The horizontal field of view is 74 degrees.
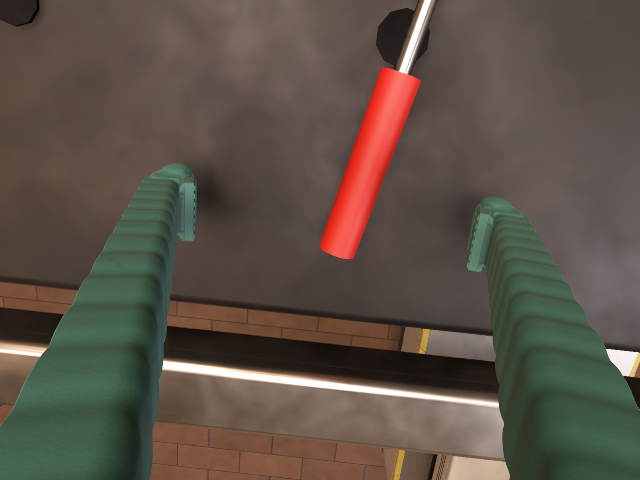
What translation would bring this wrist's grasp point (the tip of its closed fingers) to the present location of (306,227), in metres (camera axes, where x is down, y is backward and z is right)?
(0.010, -0.026, -0.020)

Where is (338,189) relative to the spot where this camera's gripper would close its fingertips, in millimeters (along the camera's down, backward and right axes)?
(-16, -2, 4)

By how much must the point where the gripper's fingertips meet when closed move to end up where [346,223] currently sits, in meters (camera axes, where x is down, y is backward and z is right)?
(0.008, 0.005, 0.009)

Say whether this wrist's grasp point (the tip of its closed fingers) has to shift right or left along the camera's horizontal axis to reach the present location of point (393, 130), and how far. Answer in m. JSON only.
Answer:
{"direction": "right", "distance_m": 0.039}

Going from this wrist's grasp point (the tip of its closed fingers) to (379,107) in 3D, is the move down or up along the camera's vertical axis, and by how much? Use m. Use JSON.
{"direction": "up", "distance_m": 0.066}

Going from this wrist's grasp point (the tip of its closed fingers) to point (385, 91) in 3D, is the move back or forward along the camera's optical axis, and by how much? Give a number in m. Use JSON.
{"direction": "back", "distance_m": 0.031}

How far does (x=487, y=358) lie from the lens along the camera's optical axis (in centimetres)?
100.3

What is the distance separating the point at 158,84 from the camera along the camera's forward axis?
300 mm

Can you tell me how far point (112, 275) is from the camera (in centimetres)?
12.7

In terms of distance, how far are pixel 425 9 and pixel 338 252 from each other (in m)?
0.166

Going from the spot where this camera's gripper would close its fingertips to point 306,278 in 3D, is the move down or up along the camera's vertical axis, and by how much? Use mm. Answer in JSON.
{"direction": "down", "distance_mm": 51}

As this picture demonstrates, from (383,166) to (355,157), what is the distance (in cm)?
2.0

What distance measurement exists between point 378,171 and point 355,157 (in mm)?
18

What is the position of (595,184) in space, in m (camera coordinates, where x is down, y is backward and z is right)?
(-0.041, -0.310, 0.202)

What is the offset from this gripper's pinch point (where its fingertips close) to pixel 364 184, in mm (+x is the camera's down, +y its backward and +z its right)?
(-18, 14, 21)

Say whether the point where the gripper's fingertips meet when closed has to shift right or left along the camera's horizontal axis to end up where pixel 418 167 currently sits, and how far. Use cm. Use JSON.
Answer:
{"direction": "right", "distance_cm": 6.3}

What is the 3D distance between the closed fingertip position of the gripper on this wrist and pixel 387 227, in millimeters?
49

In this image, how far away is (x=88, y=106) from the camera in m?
0.306

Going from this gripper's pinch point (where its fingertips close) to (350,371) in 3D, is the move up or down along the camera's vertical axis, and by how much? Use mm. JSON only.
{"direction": "down", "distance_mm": 119}

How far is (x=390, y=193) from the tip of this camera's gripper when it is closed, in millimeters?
48
